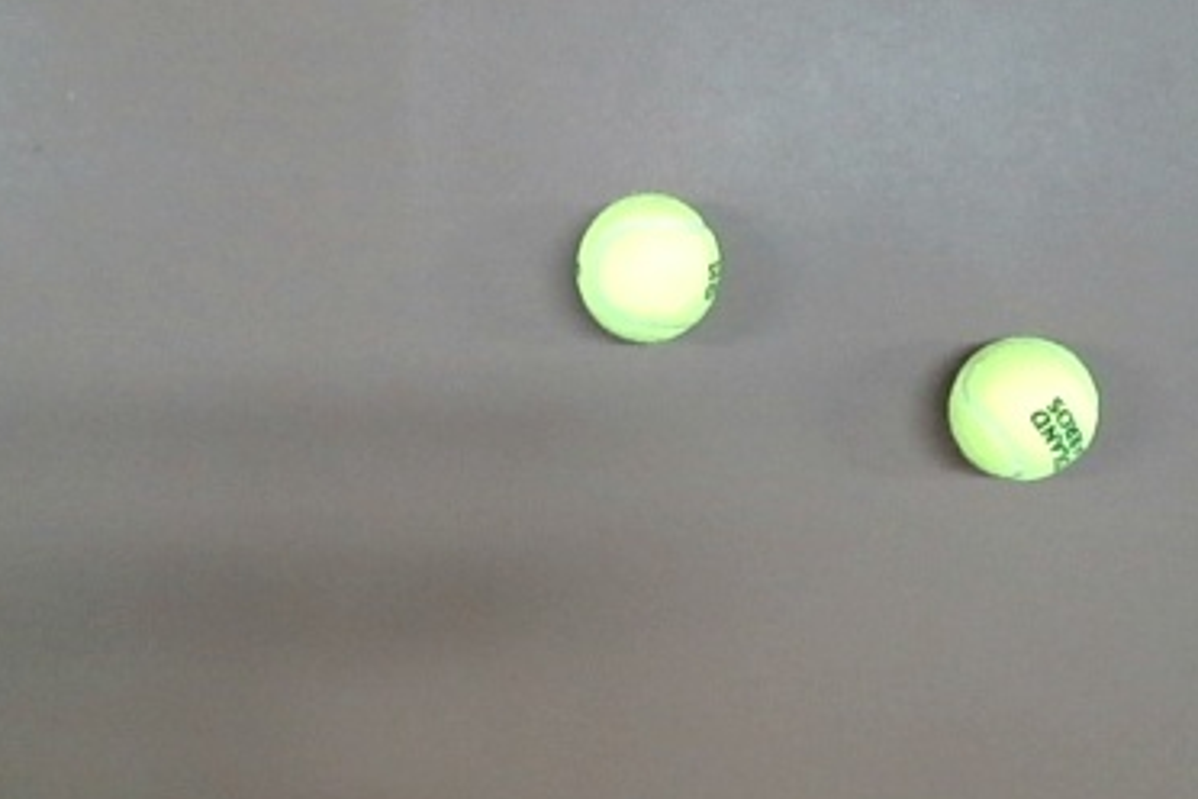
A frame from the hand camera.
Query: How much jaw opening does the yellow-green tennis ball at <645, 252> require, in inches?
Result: The yellow-green tennis ball at <645, 252>: about 2.6in.
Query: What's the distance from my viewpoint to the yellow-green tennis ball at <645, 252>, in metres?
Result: Maybe 0.564m.
